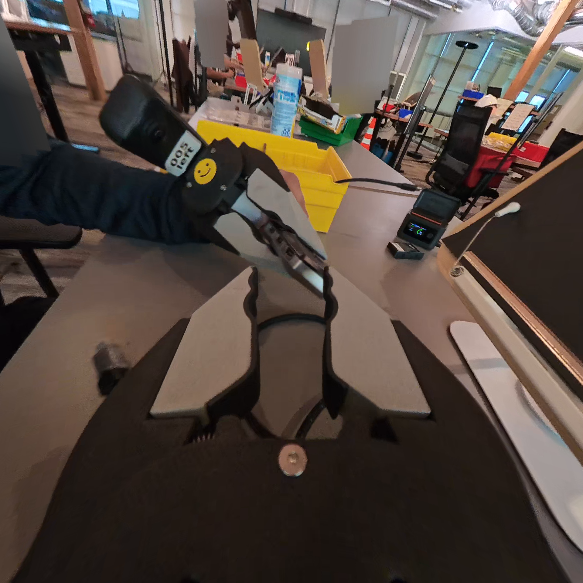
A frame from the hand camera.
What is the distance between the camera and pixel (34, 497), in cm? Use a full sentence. The distance from the camera to pixel (34, 497) is 14.3 cm.
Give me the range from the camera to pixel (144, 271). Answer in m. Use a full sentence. In camera coordinates, pixel (144, 271) has a depth of 0.295 m.
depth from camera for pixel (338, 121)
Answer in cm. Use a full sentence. Pixel (338, 121) has a depth from the camera of 92.4 cm.
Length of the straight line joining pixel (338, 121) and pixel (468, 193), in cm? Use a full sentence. Taking depth into account, pixel (338, 121) and pixel (468, 193) are 187.9 cm apart.
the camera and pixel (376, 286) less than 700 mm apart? Yes.
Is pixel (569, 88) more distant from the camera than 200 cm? Yes.
